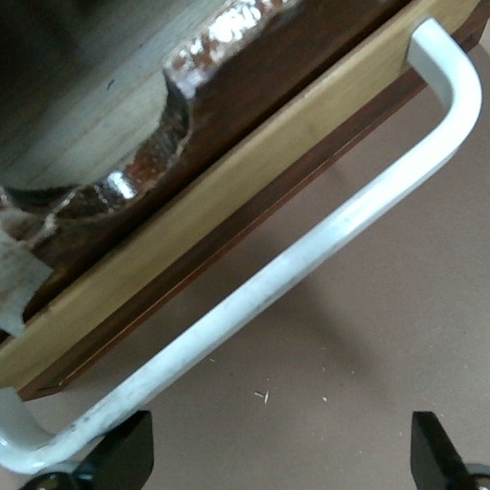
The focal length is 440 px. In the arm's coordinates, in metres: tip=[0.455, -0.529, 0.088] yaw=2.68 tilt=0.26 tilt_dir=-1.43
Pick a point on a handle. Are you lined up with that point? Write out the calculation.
Handle: pixel (3, 425)
Spot straight below the gripper: (316, 394)
Gap right in the image: about -0.078 m
Gap up in the image: about 0.011 m (as if seen from straight overhead; perspective puts the point's pixel below the landing spot)
Image right, in the arm's axes = (cos(yaw), sin(yaw)) = (cos(2.68), sin(2.68)) = (-0.895, 0.445)
Image up, in the arm's axes = (-sin(yaw), cos(yaw)) = (-0.445, -0.895)
Move = gap right * image right + gap up * image up = -0.078 * (-0.895, 0.445) + 0.011 * (-0.445, -0.895) = (0.065, -0.045) m
New position = tip + move = (0.455, -0.529) + (0.065, -0.045) = (0.520, -0.574) m
Length of the move = sqrt(0.065^2 + (-0.045)^2) = 0.079 m
Lined up (within 0.02 m)? 0.079 >= 0.02, so no
